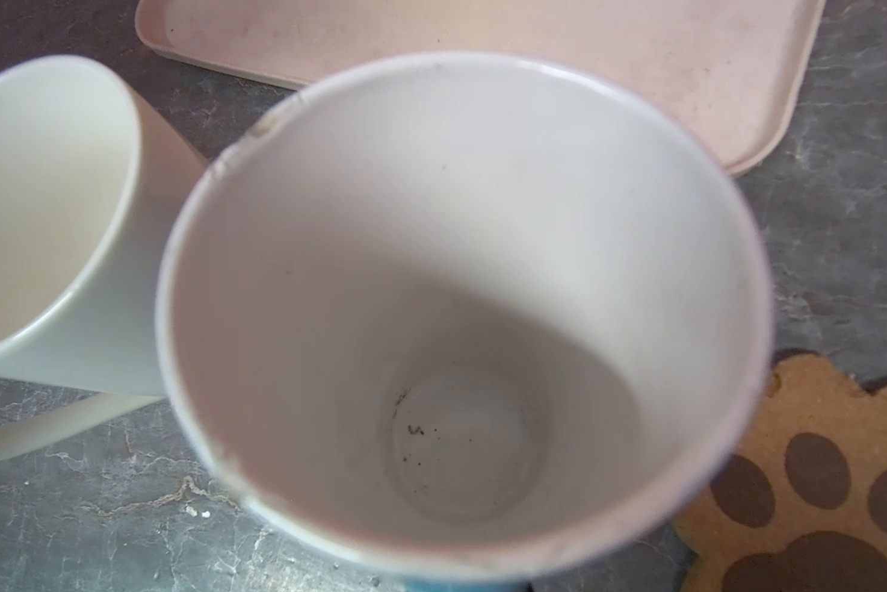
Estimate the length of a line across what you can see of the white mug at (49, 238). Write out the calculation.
Actual size ≈ 11.3 cm
Opposite edges: (49, 57), (49, 442)
Size in pixels = 442 - 57 = 385 px
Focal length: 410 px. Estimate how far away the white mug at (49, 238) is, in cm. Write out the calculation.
Depth = focal length * actual size / size in pixels = 410 * 11.3 / 385 = 12.0 cm
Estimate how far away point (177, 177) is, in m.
0.105
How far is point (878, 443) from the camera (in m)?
0.143
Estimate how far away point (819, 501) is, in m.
0.142
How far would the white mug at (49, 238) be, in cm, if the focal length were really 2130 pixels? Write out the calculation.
Depth = focal length * actual size / size in pixels = 2130 * 11.3 / 385 = 62.5 cm
